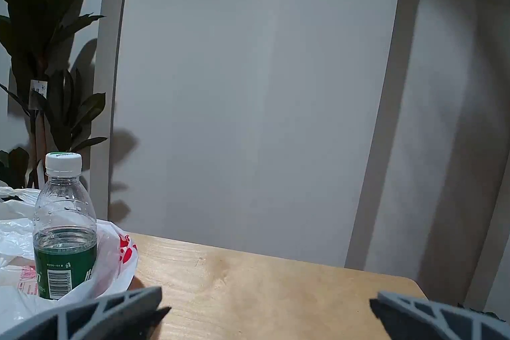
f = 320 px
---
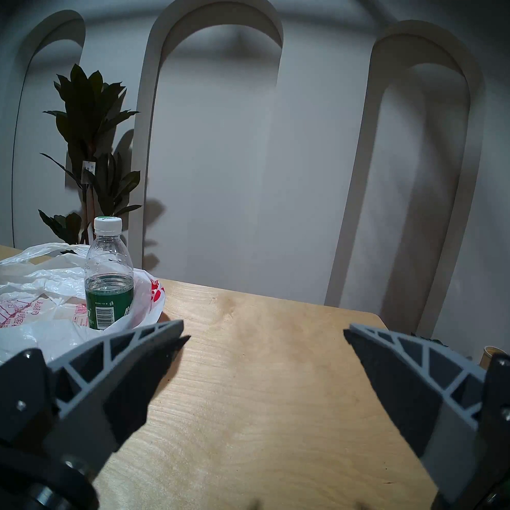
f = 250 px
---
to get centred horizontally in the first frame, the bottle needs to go right.
